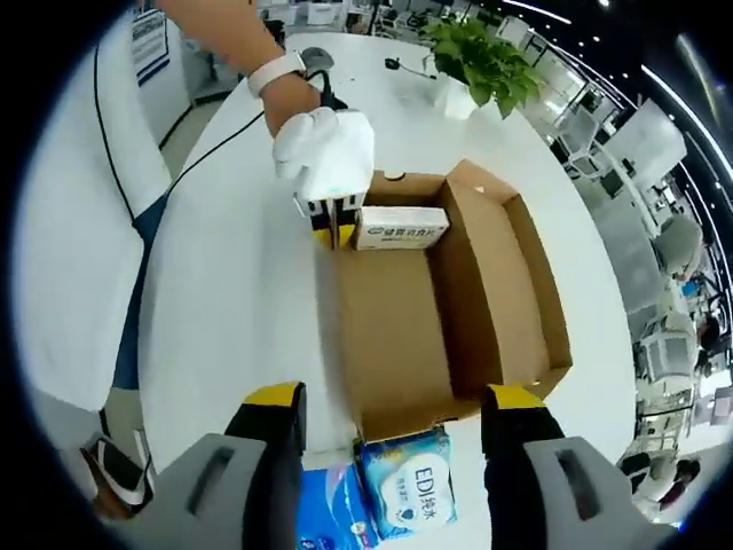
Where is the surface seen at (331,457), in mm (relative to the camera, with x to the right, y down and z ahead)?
(-62, 214, 232)

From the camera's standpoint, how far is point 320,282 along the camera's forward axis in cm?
31.1

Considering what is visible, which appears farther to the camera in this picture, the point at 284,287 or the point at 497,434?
the point at 284,287

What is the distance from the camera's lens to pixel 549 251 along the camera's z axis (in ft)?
1.508

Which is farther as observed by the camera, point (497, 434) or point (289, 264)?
point (289, 264)

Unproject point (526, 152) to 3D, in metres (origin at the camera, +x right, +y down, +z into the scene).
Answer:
(0.486, -0.436, 0.629)

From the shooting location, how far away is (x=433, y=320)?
1.069ft

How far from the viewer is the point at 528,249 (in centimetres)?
34.4

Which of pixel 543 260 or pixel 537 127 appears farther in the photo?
pixel 537 127

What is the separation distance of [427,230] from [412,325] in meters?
0.128

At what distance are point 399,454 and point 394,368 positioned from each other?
11.0 cm

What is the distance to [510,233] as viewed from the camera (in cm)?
35.2

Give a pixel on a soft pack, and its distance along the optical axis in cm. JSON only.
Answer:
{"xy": [407, 487], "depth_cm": 18.5}

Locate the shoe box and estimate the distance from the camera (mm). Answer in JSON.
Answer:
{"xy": [459, 299], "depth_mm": 298}

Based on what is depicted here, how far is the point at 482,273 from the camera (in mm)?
264

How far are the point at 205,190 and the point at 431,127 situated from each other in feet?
1.737

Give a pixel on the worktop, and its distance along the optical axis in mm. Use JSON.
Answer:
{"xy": [229, 299], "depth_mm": 271}

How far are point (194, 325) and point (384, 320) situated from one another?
0.854ft

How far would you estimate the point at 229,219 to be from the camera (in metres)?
0.309

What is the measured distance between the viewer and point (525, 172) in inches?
22.24
